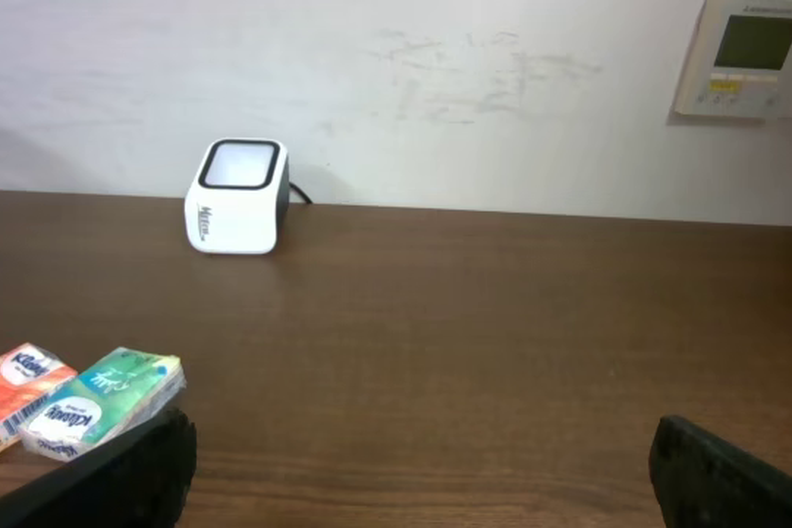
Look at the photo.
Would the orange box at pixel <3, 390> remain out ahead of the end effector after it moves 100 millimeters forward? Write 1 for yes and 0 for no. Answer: 1
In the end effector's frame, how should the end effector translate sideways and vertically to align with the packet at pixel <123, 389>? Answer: To line the gripper up with the packet at pixel <123, 389> in its own frame, it should move 182 millimeters to the left and 119 millimeters down.
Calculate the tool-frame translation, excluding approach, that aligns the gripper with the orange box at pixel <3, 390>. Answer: It's 250 millimeters to the left and 115 millimeters down.
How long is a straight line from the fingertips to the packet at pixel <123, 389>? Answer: About 268 millimeters.
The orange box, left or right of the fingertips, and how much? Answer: Probably 250 millimeters to the left.
